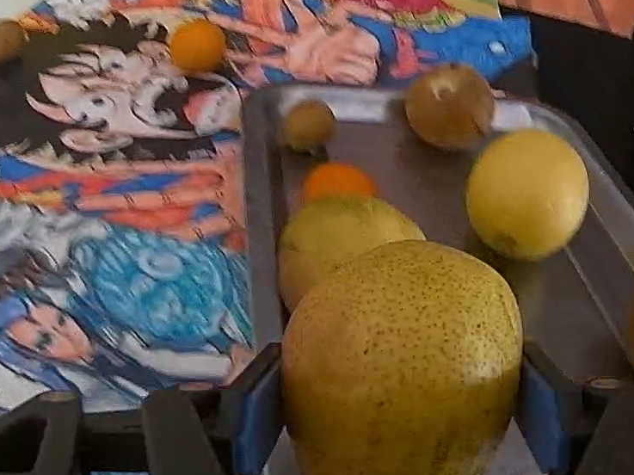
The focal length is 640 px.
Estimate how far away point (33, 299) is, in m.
0.198
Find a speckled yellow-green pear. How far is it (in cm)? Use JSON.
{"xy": [399, 379], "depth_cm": 11.5}
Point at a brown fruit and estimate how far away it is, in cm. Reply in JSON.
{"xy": [3, 40], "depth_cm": 32.2}
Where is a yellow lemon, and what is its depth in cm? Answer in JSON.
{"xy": [526, 193], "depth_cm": 26.2}
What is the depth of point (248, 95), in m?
0.334
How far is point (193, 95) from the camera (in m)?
0.347
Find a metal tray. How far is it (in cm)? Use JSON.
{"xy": [575, 293], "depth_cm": 28.0}
